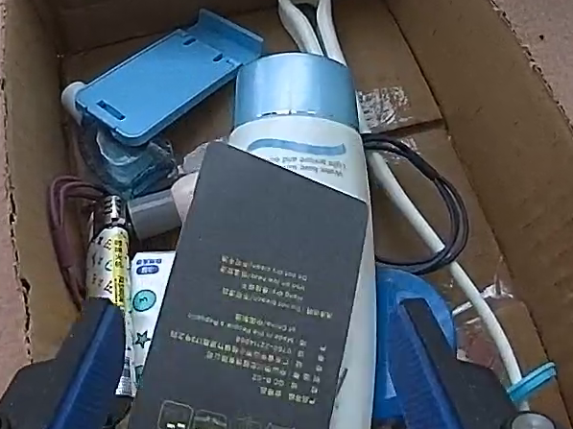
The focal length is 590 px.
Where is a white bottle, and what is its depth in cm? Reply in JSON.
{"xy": [351, 404], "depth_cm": 14.4}
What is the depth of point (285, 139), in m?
0.182
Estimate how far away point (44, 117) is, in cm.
21.3
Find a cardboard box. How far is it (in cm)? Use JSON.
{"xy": [549, 107], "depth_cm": 17.7}
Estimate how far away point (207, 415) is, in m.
0.140
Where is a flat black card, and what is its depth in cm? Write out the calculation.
Pixel: (251, 338)
Edges: (160, 313), (341, 361)
Apparent size = √((341 − 160)² + (361 − 313)²) = 187 px
True size ≈ 4.9 cm
Distance from the camera = focal length × true size ÷ apparent size = 590 × 4.9 ÷ 187 = 15.5 cm
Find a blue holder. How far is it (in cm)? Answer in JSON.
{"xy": [170, 79], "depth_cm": 23.1}
